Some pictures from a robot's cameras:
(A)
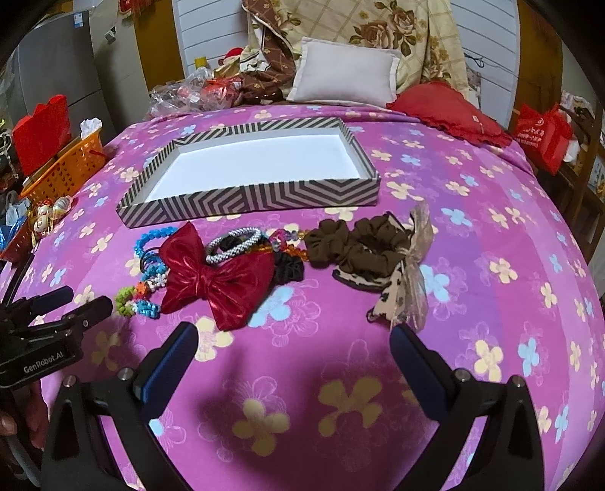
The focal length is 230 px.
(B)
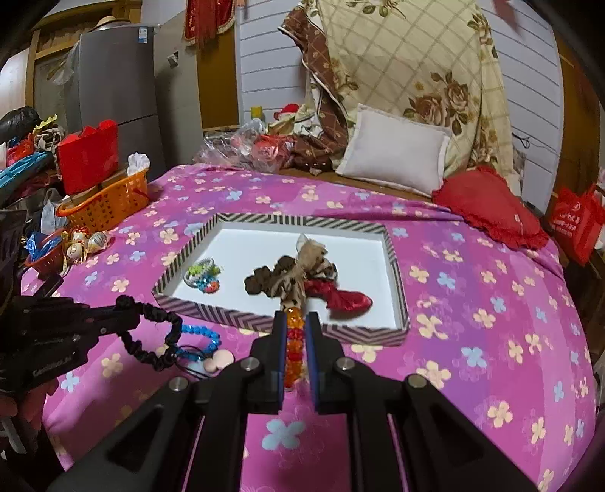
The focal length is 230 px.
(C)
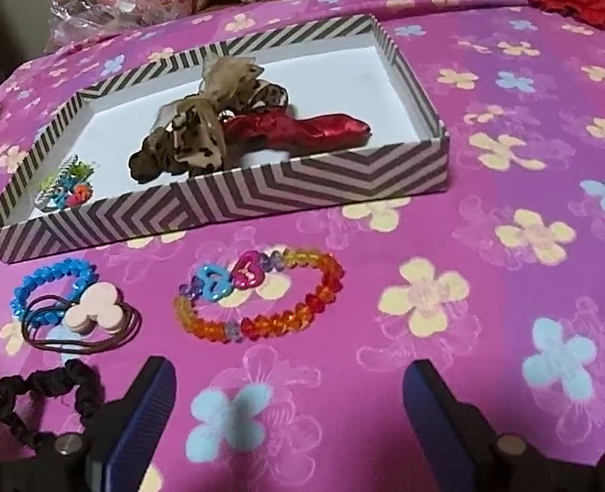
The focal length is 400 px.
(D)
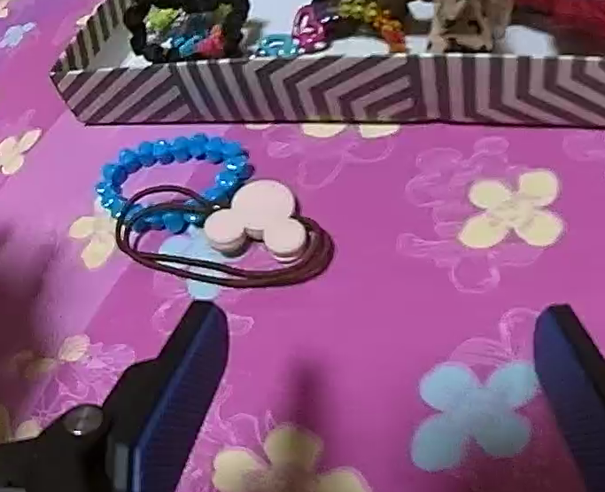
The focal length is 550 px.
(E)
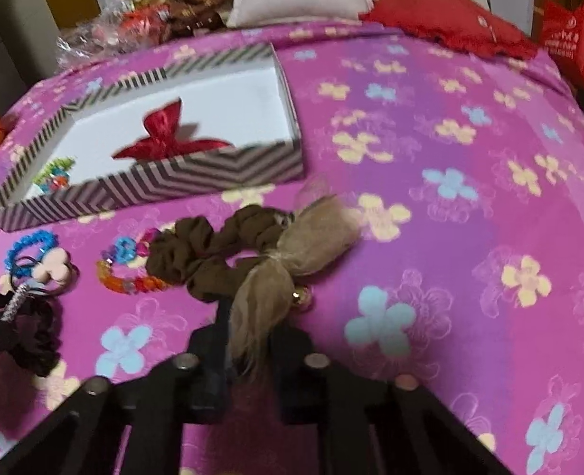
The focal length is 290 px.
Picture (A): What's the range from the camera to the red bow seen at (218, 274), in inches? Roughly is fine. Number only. 7
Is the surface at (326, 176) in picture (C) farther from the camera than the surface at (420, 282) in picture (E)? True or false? True.
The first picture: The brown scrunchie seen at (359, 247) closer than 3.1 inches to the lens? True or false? False.
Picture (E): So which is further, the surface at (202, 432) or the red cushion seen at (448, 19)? red cushion seen at (448, 19)
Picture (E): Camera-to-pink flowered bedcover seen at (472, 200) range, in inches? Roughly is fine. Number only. 7
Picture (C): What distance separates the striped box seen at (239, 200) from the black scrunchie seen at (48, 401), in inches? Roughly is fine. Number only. 6
